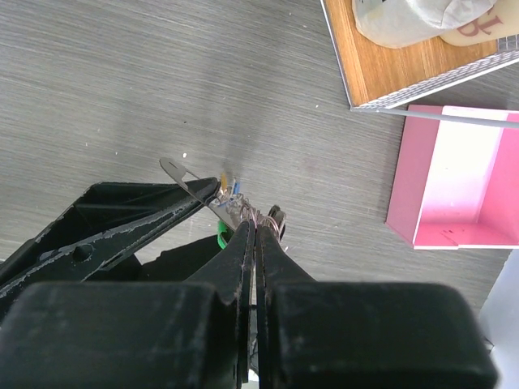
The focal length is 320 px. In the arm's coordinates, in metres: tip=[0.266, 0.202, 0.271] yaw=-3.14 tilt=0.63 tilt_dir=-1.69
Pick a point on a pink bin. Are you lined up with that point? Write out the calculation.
Pink bin: pixel (455, 196)
Spot straight below the gripper: (251, 217)
Error right in the picture ≈ 0.303 m
Error up in the picture ≈ -0.056 m, ignoring height (the point only appears above the landing spot because of the viewpoint)
Picture right, in the arm's axes = (cos(yaw), sin(yaw)) = (cos(-3.14), sin(-3.14)) = (-1.000, -0.002)
Picture up, in the arm's axes = (-sin(yaw), cos(yaw)) = (0.002, -1.000)
Move = error right × picture right + error up × picture up = 0.303 × (-1.000, -0.002) + (-0.056) × (0.002, -1.000) = (-0.303, 0.055) m
New position = tip + move = (0.266, 0.202) + (-0.303, 0.055) = (-0.037, 0.257) m
Distance to move = √((-0.303)² + 0.055²) = 0.308 m
Lined up (within 0.02 m)? 0.308 ≥ 0.02, so no
